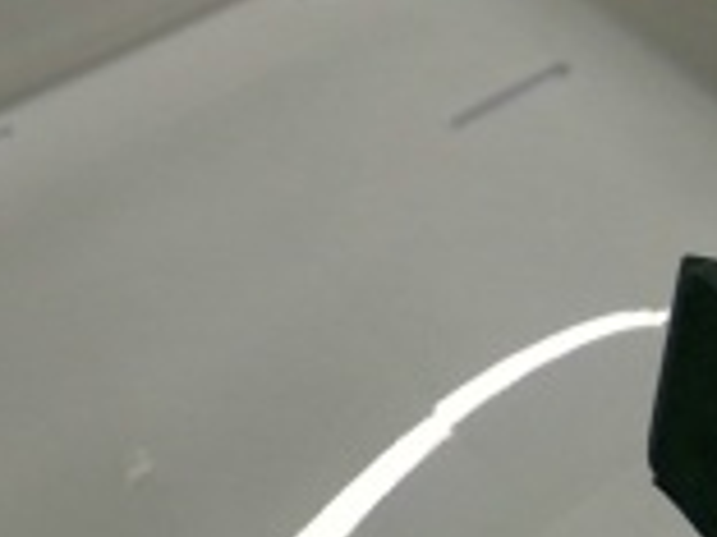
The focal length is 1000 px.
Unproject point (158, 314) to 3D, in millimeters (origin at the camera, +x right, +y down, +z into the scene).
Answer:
(-40, 9, 195)

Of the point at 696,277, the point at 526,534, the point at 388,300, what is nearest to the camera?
the point at 696,277

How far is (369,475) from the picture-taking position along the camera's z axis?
0.181 m

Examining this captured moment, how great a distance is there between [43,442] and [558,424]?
0.093m

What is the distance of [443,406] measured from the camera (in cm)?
19.1

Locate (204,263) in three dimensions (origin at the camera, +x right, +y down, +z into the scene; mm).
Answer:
(-32, -1, 203)

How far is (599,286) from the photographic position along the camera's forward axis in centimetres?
21.0

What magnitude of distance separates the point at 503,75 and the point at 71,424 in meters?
0.128

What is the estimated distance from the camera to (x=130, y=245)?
0.669 feet

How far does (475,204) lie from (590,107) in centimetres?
4.0

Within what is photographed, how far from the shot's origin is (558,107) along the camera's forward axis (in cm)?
23.6

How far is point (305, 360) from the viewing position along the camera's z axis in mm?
193

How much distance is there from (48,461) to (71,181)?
6.6 centimetres

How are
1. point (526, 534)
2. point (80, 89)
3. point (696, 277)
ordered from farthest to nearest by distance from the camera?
point (80, 89) → point (526, 534) → point (696, 277)

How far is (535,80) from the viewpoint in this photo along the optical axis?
0.241 m

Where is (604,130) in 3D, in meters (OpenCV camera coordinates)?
(0.052, -0.030, 0.234)

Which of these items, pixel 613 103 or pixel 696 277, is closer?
pixel 696 277

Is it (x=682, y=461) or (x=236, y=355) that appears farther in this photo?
(x=236, y=355)

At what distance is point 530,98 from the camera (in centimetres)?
23.7

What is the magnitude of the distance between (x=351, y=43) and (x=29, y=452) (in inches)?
4.90

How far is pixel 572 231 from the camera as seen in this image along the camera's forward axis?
0.712 ft

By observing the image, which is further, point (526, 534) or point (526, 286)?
point (526, 286)

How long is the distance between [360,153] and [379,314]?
41 millimetres
